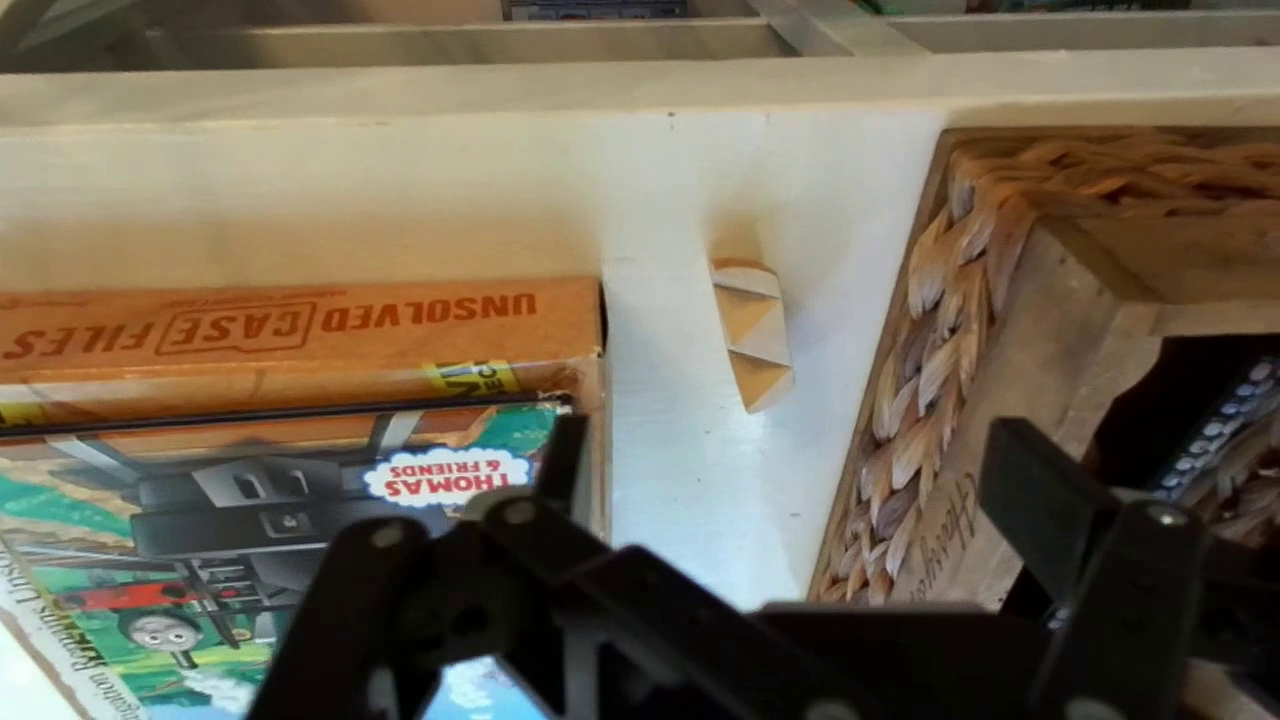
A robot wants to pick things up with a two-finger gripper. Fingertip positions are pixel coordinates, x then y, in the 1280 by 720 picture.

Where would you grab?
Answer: [[722, 406], [773, 227]]

